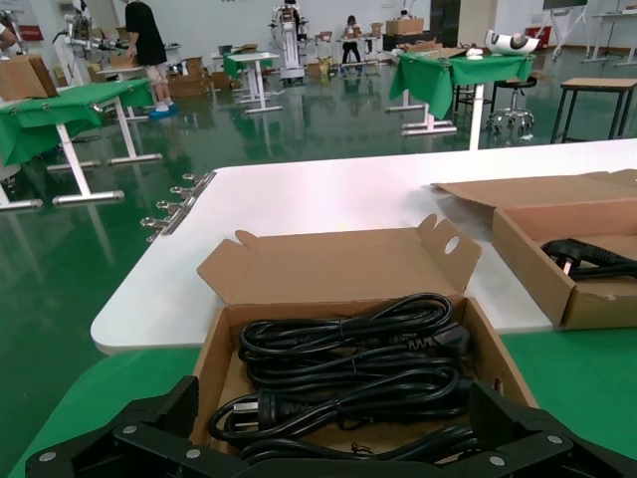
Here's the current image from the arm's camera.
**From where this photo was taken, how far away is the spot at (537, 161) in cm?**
It's 71.8 centimeters away.

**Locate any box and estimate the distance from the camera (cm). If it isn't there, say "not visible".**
(215, 344), 34.5 centimeters

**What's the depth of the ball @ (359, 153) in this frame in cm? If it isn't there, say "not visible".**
not visible

